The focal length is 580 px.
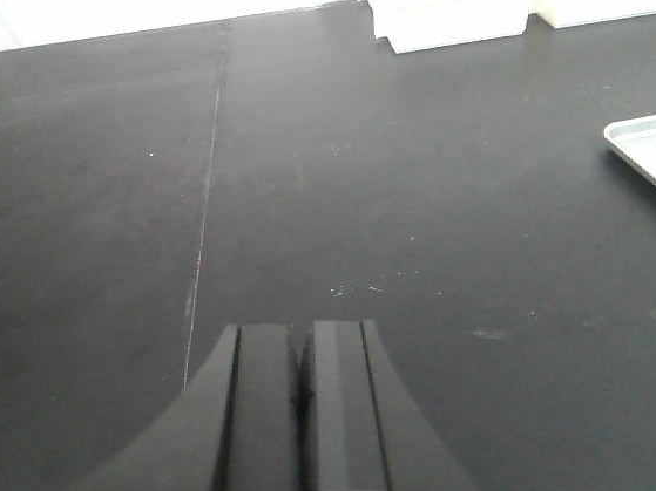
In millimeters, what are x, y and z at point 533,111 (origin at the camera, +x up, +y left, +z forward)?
(105, -160, 459)

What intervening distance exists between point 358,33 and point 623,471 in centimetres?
52.9

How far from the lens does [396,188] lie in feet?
1.306

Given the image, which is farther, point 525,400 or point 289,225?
point 289,225

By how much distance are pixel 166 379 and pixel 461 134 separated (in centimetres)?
28.4

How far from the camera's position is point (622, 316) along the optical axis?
29.2 cm

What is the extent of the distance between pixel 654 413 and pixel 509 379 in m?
0.057

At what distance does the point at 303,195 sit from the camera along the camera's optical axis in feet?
1.326

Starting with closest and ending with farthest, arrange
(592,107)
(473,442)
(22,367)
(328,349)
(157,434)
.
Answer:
(157,434) → (328,349) → (473,442) → (22,367) → (592,107)

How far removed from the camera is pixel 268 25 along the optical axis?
27.66 inches

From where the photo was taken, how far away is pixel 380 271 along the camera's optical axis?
0.334 meters

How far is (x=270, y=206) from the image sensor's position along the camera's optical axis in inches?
15.62

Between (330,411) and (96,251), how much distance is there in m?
0.329

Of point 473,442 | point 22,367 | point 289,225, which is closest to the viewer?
point 473,442

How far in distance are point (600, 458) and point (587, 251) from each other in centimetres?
12.7

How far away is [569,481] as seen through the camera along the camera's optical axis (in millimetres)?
233

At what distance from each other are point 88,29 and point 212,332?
59.3cm

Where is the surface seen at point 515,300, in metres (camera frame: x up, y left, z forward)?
(-0.028, -0.096, 0.306)

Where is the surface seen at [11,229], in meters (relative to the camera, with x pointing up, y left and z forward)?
(0.012, 0.227, 0.408)

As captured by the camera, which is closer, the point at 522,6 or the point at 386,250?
the point at 386,250

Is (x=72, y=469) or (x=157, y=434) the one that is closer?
(x=157, y=434)

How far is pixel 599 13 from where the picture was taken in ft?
1.887

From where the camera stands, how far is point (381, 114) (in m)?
0.484
